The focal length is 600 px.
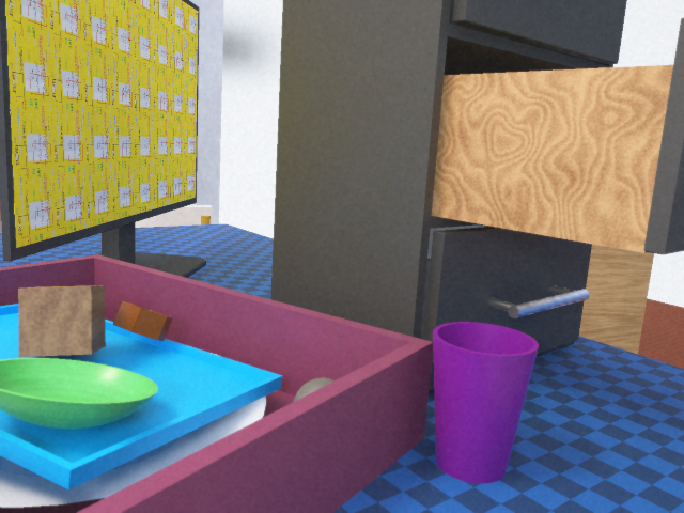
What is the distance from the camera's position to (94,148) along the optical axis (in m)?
0.736

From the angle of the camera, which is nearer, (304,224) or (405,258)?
(405,258)

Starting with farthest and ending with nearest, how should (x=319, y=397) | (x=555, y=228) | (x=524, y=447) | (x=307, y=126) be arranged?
(x=307, y=126) > (x=524, y=447) > (x=555, y=228) > (x=319, y=397)

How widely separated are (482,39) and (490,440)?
0.309 m

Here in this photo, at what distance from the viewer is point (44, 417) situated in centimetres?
31.2

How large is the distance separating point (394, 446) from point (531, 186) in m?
0.202

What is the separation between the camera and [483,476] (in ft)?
1.276

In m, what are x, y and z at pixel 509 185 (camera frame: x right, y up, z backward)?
(0.120, 0.051, -0.433)

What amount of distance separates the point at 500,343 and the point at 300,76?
1.046 ft

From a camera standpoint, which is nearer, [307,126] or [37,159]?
[307,126]

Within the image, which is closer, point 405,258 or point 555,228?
point 555,228

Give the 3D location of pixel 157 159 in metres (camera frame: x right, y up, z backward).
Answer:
(-0.287, 0.151, -0.938)

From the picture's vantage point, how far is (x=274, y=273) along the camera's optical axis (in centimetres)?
63.9

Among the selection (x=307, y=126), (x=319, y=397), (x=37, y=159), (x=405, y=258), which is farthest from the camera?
(x=37, y=159)

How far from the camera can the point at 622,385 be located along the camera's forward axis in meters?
0.573

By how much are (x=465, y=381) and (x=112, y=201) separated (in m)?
0.588

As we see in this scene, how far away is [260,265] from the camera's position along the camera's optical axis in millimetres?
994

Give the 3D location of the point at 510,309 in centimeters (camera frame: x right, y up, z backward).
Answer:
(14.4, -4.5, -51.3)

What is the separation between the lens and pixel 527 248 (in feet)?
1.848

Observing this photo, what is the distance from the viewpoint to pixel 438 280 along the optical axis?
487 millimetres

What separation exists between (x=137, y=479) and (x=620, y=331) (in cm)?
194.0

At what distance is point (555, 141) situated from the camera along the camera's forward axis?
0.404m

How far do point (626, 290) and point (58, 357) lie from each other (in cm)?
188.0
